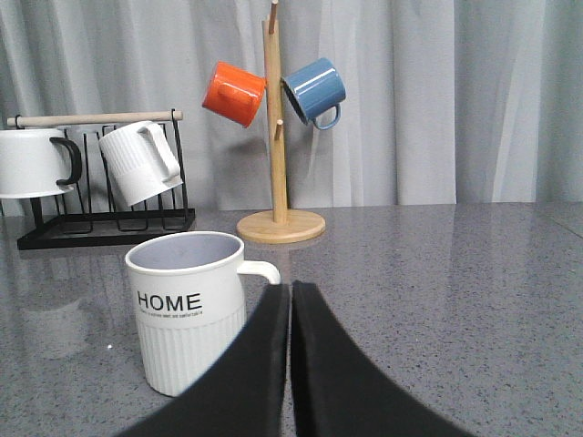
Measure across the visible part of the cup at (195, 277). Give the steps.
Real size ≈ 10.1 cm
Edge pixels: (140, 346), (230, 234)
Size in pixels = √((230 − 140)² + (346 − 234)²) = 144 px
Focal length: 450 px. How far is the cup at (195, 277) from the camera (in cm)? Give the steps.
Distance = focal length × real size / size in pixels = 450 × 10.1 / 144 = 31.6 cm
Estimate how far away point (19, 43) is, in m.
0.77
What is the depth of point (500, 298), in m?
0.44
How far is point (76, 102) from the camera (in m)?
0.78
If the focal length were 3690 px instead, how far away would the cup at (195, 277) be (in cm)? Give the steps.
Distance = focal length × real size / size in pixels = 3690 × 10.1 / 144 = 258.8 cm
